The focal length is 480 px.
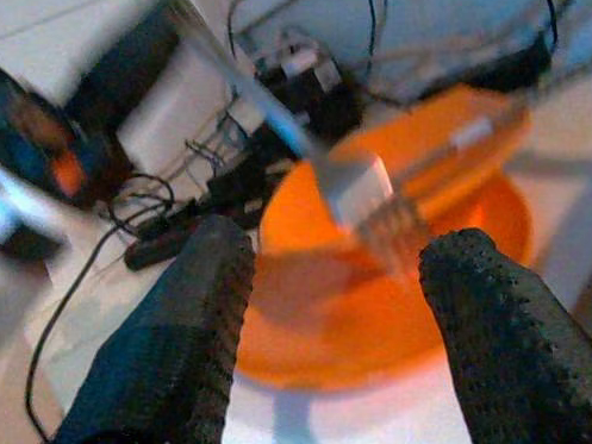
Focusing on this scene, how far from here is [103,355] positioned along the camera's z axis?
6.7 centimetres

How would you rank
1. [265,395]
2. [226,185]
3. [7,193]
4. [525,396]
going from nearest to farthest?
[525,396], [7,193], [265,395], [226,185]

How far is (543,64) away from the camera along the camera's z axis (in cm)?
46.2

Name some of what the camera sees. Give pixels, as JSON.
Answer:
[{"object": "bowl", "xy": [405, 275]}]

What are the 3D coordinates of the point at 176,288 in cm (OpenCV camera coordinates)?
(-1.9, 1.0, 7.6)

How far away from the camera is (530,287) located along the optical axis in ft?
0.239

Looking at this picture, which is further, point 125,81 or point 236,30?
point 236,30

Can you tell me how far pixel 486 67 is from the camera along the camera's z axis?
492 mm

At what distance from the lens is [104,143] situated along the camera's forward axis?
0.225m

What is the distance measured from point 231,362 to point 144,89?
0.188m

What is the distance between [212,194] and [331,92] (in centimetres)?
23.8

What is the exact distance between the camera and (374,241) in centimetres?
22.8

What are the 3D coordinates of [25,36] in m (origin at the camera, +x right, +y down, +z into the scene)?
(-0.351, -0.242, 0.616)

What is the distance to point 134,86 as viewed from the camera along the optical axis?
9.08 inches

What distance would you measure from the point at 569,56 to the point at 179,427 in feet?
1.705

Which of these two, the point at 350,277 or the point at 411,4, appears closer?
the point at 350,277

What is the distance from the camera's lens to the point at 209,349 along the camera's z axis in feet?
0.228
